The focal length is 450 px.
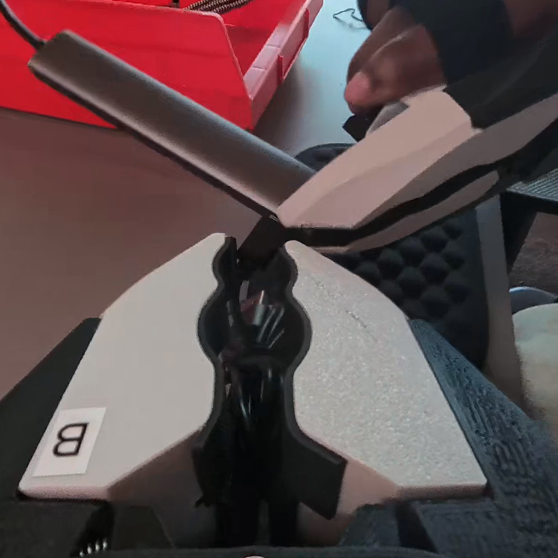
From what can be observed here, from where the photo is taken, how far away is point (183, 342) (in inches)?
3.43

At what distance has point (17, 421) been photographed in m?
0.07

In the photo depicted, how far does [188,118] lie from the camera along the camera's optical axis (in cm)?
14.0

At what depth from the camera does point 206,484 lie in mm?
73

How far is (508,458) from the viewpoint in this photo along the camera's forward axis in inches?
2.71

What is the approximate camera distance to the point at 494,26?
0.442 ft

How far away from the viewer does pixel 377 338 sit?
3.53 inches

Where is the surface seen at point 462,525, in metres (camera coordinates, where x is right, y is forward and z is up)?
(0.024, 0.060, -0.032)

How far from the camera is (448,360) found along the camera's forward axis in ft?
0.28

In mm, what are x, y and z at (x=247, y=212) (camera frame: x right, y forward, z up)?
(-22, 300, 45)

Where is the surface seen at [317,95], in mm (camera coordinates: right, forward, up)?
(32, 381, 156)

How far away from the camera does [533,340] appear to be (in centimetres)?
26.7
